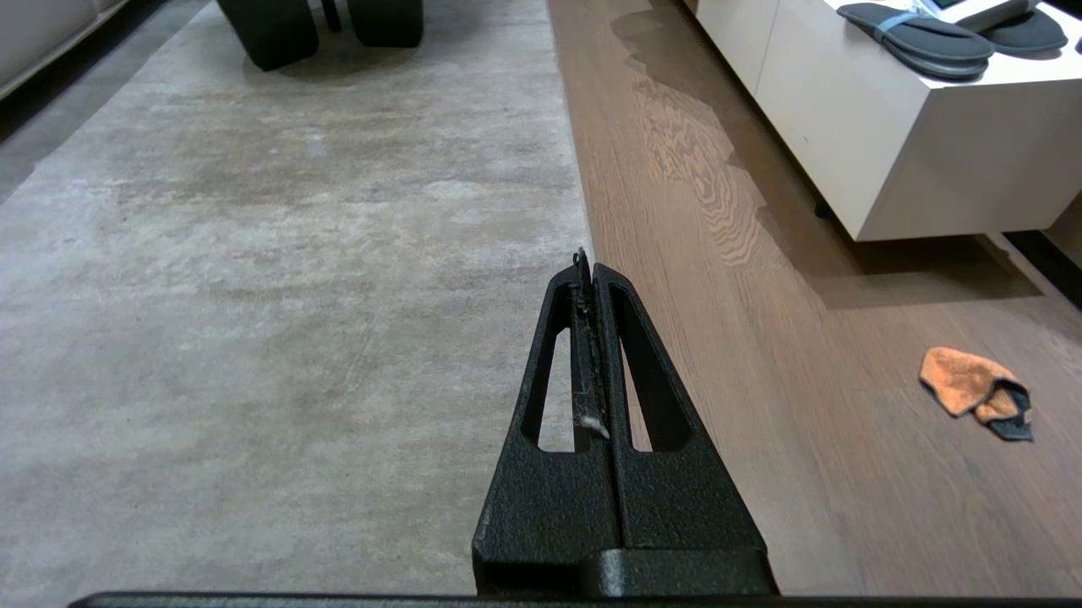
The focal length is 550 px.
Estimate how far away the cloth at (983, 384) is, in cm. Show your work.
Real size ≈ 8.8 cm
Edges: (972, 411), (994, 362)
Size in the image = √((994 − 972)² + (411 − 362)²) = 54 px
Distance = focal length × real size ÷ size in the image = 550 × 8.8 ÷ 54 = 89.6 cm
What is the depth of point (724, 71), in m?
1.766
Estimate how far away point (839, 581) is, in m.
0.720
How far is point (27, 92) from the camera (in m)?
1.734
